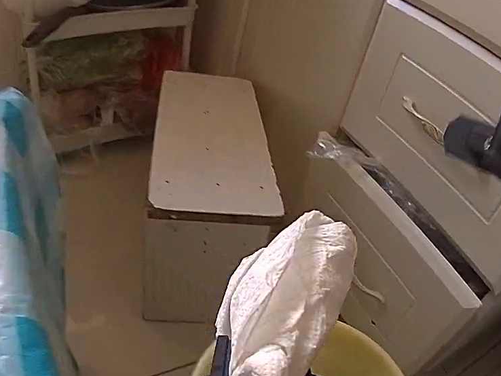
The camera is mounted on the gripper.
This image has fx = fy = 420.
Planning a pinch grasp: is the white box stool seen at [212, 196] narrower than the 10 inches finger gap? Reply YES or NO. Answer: YES.
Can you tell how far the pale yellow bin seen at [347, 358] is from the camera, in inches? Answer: 17.3
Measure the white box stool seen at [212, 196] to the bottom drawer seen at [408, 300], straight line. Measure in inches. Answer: 11.0
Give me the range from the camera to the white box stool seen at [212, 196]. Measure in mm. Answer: 511
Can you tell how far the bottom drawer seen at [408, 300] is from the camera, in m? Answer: 0.506
